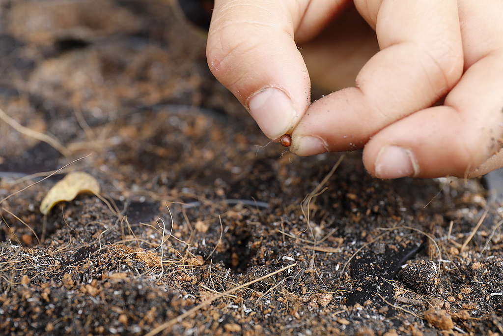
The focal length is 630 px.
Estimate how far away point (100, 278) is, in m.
0.123
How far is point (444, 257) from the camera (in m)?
0.139
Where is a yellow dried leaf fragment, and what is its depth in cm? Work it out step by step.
Pixel: (69, 190)
Endpoints: (40, 204), (94, 177)
Size in pixels = sqrt((94 - 40)^2 + (204 - 177)^2) = 60 px
True size: about 1.4 cm
Distance from the camera = focal length * true size / size in pixels = 630 * 1.4 / 60 = 14.7 cm
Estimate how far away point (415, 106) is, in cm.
12.4
